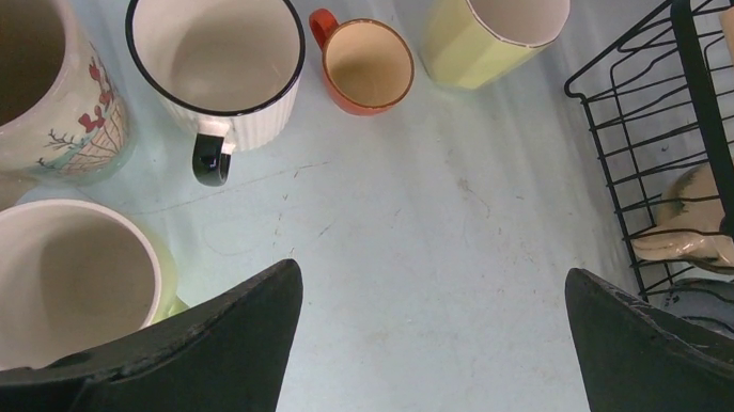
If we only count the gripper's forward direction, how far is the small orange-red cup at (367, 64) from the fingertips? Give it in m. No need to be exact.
0.24 m

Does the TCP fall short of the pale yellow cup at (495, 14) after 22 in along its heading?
no

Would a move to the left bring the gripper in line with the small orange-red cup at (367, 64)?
yes

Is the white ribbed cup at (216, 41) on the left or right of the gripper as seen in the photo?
left

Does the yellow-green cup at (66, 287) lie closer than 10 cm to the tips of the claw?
no

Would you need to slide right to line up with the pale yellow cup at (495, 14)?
yes

